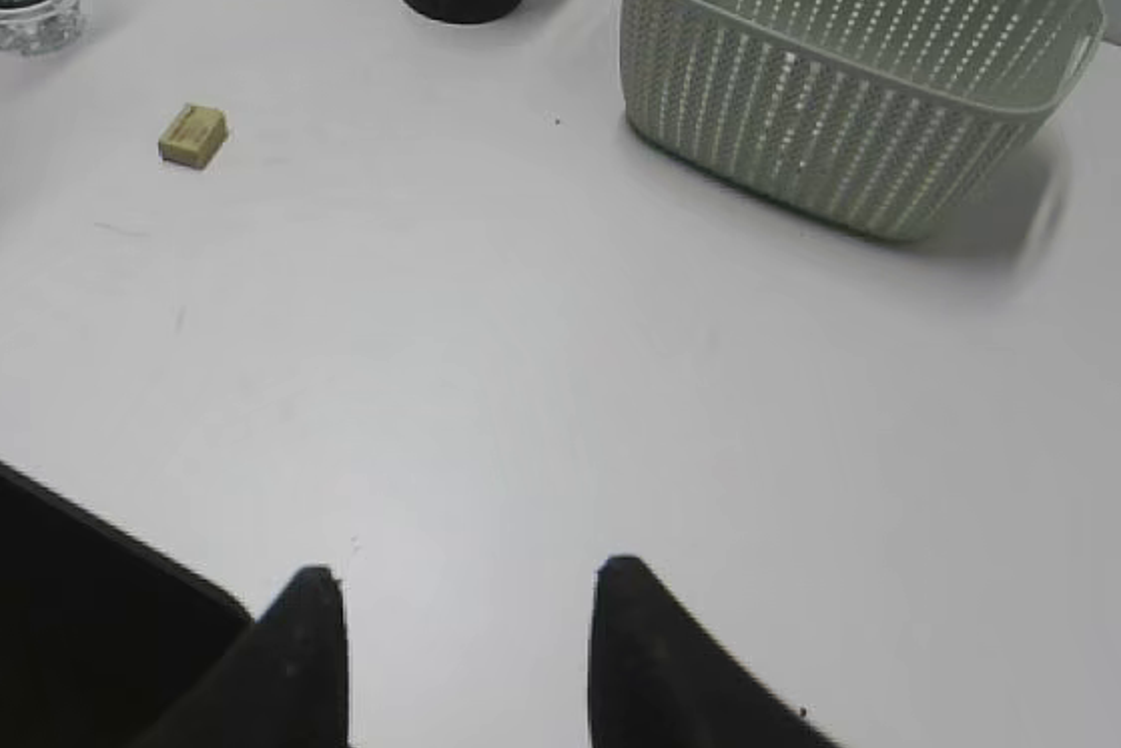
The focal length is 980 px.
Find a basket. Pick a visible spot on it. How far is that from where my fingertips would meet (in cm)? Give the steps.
Where the fingertips would meet: at (474, 633), depth ~ 12.1 cm
Basket: at (839, 103), depth ~ 42.9 cm
Ahead = object depth - fingertip depth = 42.9 - 12.1 = 30.8 cm
Right of the fingertips ~ 15.5 cm
Down from the fingertips ~ -16.6 cm
Straight-line distance = sqrt(ahead**2 + right**2 + down**2) = sqrt(30.8**2 + 15.5**2 + (-16.6)**2) = 38.3 cm
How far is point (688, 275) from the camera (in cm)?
46.5
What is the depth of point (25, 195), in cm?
46.7
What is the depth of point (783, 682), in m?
0.35
